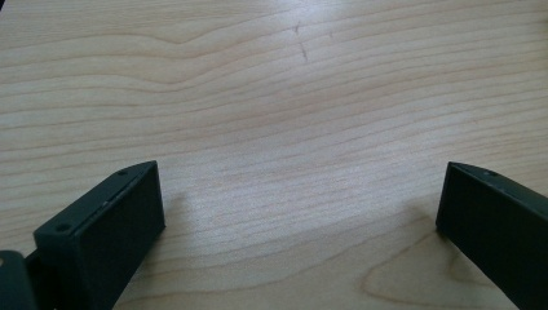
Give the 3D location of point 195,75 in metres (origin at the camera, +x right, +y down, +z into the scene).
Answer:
(-0.034, -0.035, 0.125)

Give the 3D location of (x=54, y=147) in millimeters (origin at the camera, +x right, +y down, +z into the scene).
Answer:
(-86, -3, 109)

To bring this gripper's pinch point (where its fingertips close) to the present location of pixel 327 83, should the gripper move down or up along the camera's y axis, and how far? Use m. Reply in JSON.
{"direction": "up", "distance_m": 0.038}

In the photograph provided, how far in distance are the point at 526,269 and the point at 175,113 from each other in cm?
11.7

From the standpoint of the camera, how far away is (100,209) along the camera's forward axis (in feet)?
0.199

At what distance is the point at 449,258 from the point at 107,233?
0.330ft

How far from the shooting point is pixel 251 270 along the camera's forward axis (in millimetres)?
90

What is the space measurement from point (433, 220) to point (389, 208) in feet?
0.051

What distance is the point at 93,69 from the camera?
0.416 feet

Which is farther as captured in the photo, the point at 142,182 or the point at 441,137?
the point at 441,137

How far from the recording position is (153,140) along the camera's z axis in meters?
0.111

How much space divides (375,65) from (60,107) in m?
0.139

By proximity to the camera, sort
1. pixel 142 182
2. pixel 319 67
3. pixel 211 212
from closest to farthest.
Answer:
pixel 142 182 < pixel 211 212 < pixel 319 67

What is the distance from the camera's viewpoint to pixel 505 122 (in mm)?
114

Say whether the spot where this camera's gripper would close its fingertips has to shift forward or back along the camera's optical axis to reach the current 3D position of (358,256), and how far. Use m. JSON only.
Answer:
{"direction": "back", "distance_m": 0.020}

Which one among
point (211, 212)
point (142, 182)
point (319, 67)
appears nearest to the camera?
point (142, 182)

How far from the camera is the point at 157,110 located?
117 millimetres

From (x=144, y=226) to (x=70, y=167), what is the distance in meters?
0.054

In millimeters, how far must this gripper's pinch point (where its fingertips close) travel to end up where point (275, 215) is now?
23

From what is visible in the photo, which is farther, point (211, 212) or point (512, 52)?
point (512, 52)

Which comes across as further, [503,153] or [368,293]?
[503,153]

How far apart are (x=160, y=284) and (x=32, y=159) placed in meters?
0.072

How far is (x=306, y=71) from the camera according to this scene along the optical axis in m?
0.125

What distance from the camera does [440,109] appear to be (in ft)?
0.383

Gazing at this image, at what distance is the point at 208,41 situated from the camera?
0.134 meters

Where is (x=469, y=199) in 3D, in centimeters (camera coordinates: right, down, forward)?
(4.9, 1.1, 7.0)

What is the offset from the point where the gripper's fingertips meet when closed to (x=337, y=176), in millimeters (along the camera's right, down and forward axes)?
(13, 1, -8)
